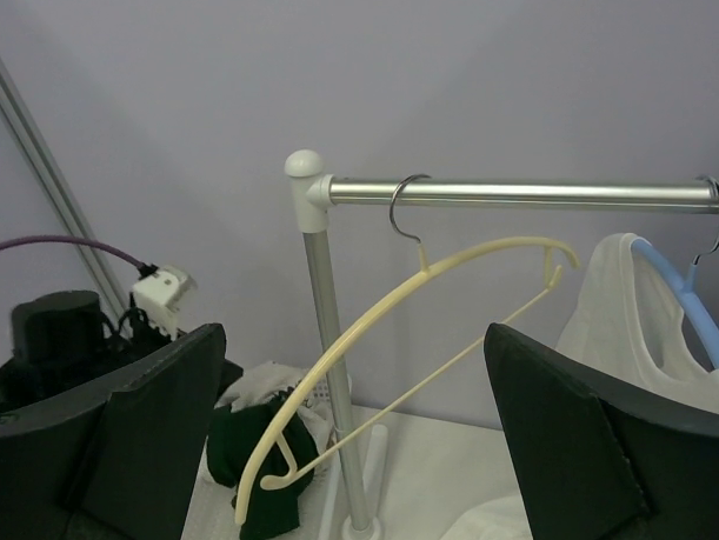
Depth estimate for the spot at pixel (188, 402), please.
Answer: about 11.8 centimetres
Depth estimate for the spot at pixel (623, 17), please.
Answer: about 42.8 centimetres
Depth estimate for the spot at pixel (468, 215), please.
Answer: about 58.5 centimetres
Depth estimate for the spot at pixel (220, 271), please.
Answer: about 80.5 centimetres
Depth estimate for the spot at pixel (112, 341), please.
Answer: about 44.5 centimetres
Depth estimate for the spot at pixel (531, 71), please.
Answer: about 47.7 centimetres
